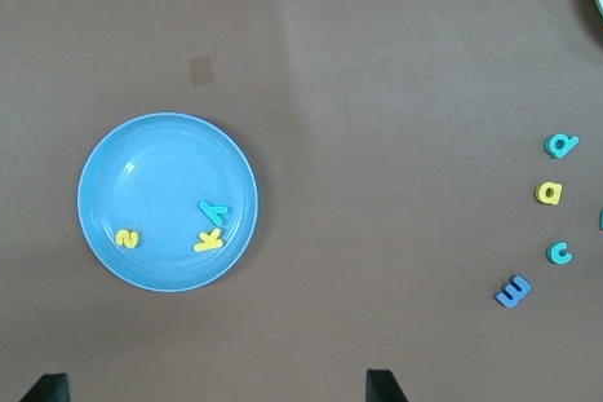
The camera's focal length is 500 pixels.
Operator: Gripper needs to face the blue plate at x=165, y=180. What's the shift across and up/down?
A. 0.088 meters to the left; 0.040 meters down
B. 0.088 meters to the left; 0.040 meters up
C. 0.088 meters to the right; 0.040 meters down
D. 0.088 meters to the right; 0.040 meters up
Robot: B.
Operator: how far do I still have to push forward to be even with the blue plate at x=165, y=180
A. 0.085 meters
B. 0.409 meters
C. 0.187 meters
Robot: B.
